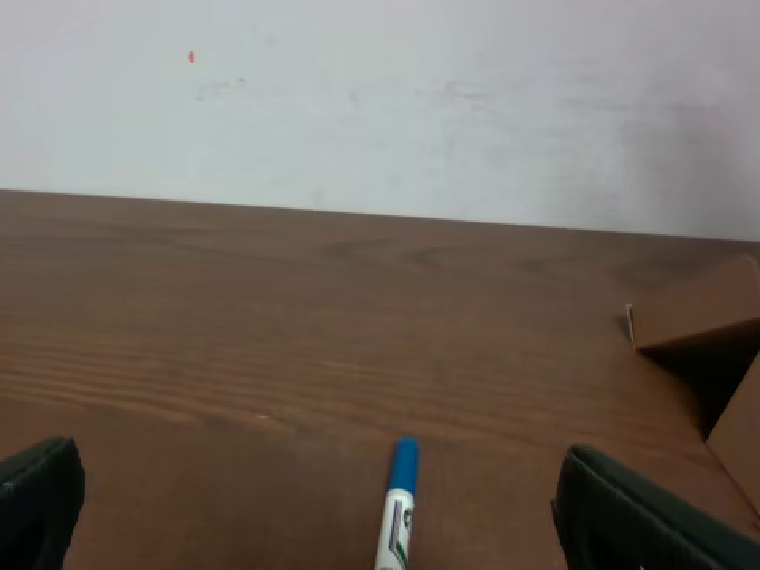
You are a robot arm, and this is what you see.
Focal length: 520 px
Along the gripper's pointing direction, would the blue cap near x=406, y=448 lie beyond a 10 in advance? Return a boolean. False
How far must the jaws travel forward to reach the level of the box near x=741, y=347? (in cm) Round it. 21
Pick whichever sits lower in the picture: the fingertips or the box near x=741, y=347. The fingertips
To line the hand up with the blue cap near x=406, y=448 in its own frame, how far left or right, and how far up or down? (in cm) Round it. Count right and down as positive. (+5, +15)
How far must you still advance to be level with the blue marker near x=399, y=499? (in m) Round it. 0.12
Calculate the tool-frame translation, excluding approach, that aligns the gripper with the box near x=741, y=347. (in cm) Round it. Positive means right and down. (+27, +11)
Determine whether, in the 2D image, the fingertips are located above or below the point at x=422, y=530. Above
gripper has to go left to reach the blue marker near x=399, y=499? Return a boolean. False
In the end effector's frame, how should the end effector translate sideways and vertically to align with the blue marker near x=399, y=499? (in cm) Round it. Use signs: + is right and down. (+4, +15)
